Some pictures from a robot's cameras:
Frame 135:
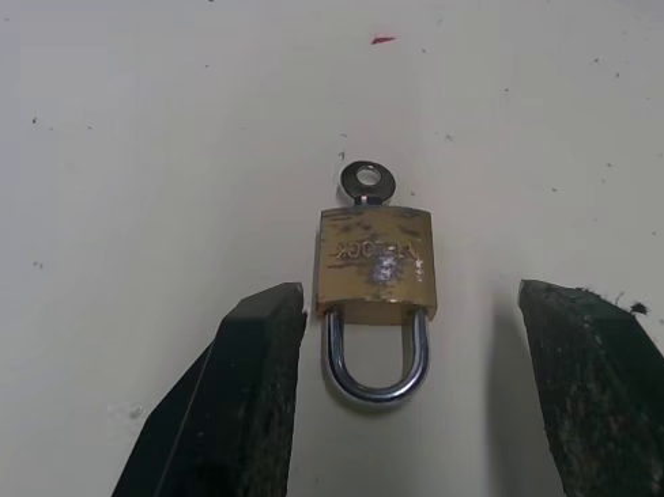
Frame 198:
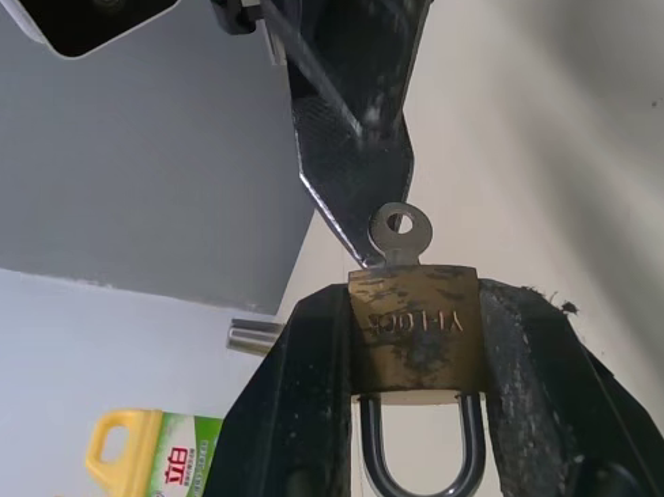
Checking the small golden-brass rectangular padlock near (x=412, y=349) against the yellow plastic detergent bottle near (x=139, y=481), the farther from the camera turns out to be the yellow plastic detergent bottle.
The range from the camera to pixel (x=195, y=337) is thirty-three inches.
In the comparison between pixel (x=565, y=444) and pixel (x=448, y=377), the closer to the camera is pixel (x=565, y=444).
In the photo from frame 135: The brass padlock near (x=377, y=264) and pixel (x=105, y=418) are two inches apart.
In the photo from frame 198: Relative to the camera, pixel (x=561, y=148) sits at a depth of eight inches.
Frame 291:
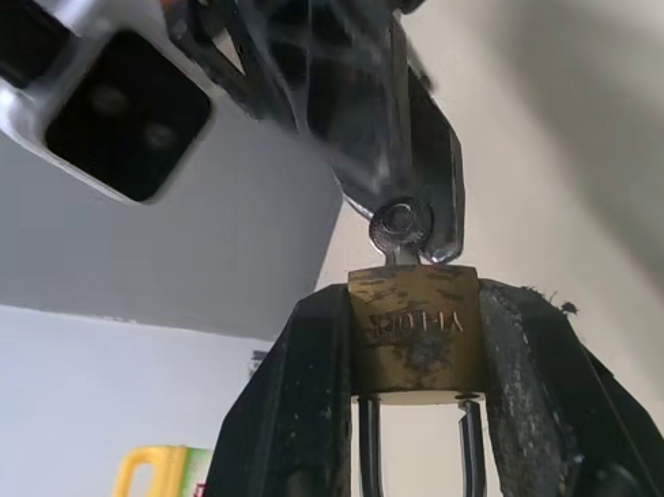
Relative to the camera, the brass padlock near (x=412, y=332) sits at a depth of four inches.
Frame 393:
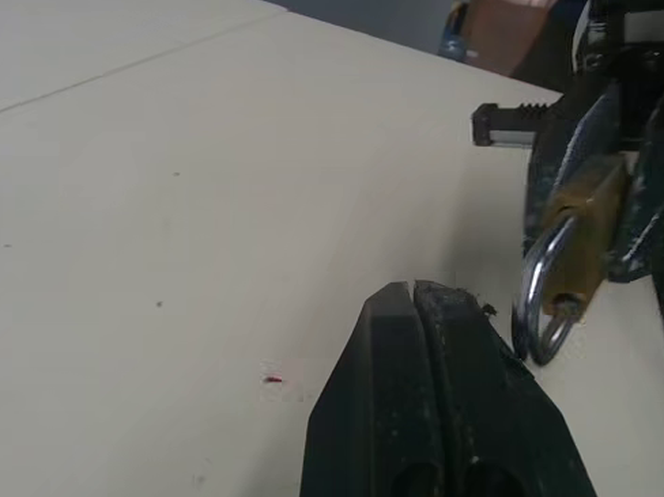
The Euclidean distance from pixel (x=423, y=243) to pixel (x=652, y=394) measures five inches.
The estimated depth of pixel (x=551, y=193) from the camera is four inches.
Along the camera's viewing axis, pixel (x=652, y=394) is eight inches out.
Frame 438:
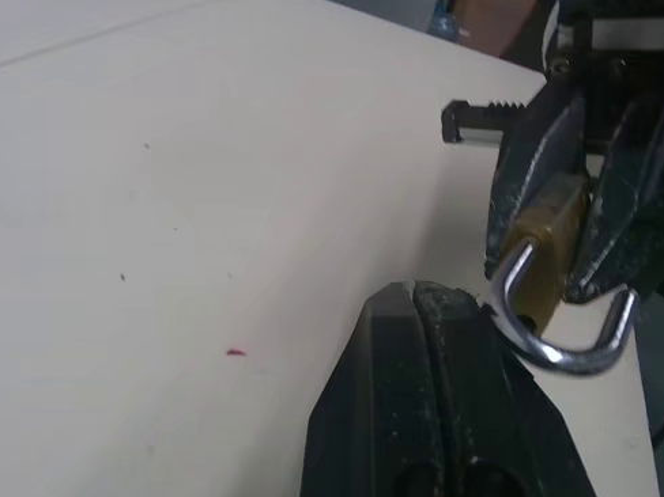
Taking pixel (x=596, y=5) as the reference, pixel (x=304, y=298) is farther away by four inches.
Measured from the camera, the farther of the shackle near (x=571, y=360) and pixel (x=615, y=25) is pixel (x=615, y=25).
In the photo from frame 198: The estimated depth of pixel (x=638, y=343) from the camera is six inches.
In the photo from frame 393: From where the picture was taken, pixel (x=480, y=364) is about three inches away.
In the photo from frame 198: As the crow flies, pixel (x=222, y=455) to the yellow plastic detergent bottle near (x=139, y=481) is nineteen inches.
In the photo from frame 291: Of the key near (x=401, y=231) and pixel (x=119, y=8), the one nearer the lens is the key near (x=401, y=231).
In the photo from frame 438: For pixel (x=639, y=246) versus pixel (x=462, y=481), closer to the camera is pixel (x=462, y=481).
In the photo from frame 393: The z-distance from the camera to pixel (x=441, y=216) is twelve inches.
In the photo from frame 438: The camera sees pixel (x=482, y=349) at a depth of three inches.
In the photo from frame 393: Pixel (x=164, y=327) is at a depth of eight inches.
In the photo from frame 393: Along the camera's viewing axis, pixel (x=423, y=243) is eleven inches out.
